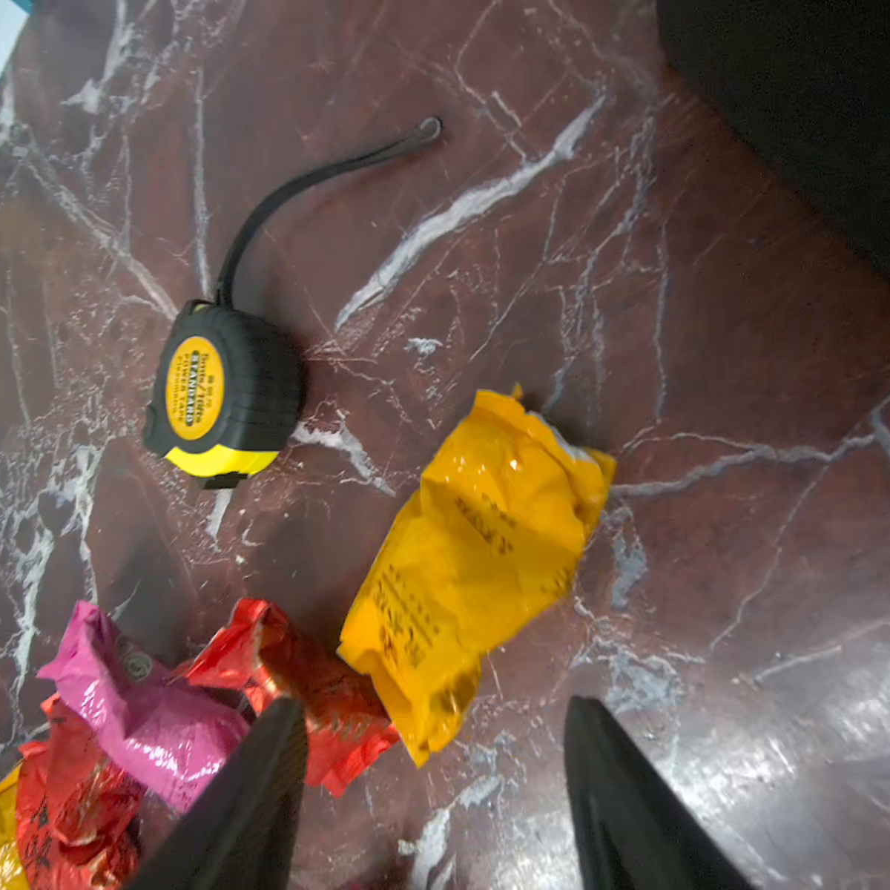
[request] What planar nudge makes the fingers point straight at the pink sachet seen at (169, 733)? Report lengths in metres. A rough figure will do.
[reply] left by 0.11, down by 0.11
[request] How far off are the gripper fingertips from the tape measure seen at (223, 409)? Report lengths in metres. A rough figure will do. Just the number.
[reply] 0.15
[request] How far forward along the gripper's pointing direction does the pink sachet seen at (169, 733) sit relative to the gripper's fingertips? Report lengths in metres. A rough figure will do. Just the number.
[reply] 0.07
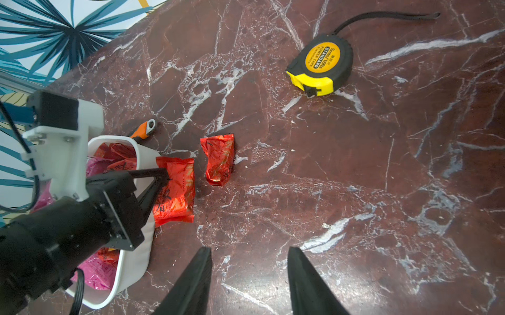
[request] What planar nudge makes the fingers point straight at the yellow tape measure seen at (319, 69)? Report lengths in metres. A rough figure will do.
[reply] right by 0.09, up by 0.08
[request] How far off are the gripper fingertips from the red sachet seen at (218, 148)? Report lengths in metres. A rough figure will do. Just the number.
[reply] 0.19
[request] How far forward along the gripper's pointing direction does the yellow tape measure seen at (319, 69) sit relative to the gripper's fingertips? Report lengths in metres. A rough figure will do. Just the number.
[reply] 0.18
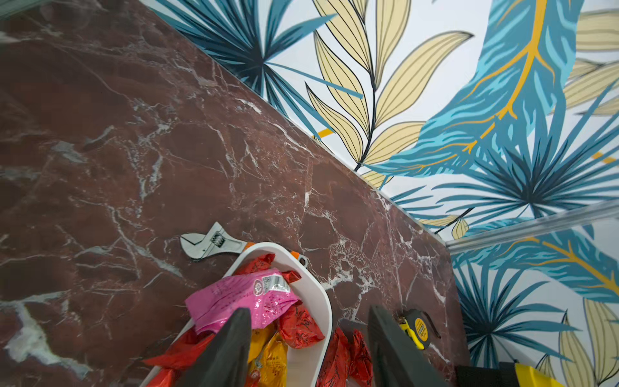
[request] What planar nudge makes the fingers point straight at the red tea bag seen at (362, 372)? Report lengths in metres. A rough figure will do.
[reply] right by 0.09, down by 0.31
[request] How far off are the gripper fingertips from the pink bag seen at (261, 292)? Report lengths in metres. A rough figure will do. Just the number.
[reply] 0.15
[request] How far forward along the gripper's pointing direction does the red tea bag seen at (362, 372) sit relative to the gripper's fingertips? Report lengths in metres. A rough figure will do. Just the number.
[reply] 0.12
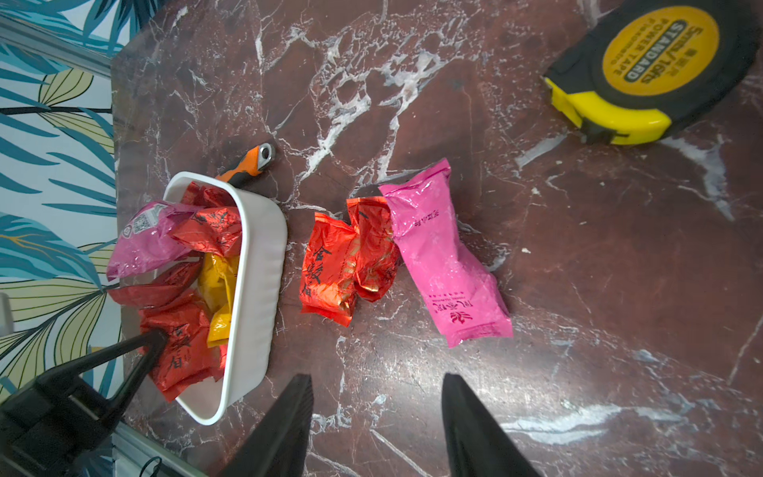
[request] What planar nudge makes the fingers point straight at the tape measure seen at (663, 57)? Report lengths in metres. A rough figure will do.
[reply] right by 0.14, up by 0.10
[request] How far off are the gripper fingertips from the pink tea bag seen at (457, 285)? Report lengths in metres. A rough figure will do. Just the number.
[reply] 0.10
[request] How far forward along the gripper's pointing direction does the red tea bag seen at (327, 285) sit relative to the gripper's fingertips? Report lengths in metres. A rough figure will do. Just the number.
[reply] 0.14
